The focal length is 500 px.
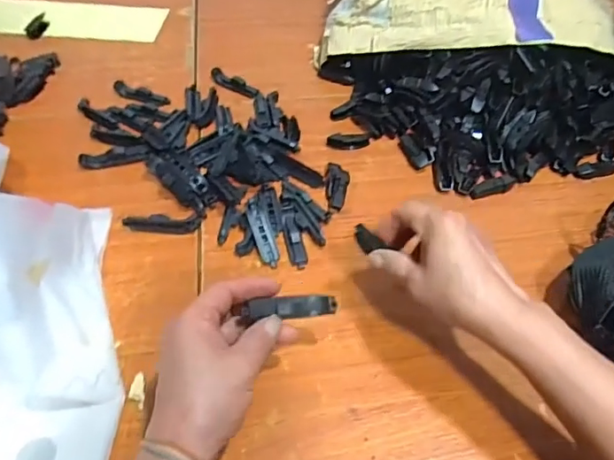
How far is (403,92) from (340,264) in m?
0.258

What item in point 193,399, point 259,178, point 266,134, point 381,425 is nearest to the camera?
point 193,399

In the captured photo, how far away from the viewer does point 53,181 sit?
1.889ft

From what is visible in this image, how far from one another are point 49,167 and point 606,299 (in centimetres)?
59.0

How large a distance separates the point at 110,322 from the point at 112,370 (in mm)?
53

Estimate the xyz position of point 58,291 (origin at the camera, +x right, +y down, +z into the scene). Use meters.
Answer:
(-0.208, 0.052, 0.428)

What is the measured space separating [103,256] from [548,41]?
571 mm

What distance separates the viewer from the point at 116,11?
2.617ft

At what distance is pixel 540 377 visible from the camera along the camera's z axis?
31.7 cm

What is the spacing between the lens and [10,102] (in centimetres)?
64.3

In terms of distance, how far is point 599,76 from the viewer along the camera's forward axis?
26.64 inches

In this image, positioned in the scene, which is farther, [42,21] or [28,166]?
[42,21]

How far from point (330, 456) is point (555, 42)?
557mm

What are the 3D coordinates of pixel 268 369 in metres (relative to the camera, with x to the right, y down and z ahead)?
(-0.032, 0.120, 0.431)

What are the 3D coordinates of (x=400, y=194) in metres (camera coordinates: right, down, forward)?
(0.105, -0.040, 0.560)

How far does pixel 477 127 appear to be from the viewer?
600 mm

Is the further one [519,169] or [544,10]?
[544,10]

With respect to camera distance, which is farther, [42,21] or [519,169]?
[42,21]

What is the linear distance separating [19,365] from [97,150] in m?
0.284

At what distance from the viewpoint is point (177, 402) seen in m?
0.309

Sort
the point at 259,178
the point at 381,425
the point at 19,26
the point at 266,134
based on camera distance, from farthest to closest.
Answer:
the point at 19,26, the point at 266,134, the point at 259,178, the point at 381,425

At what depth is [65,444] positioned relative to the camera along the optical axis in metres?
0.385

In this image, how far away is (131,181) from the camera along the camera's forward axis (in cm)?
57.0
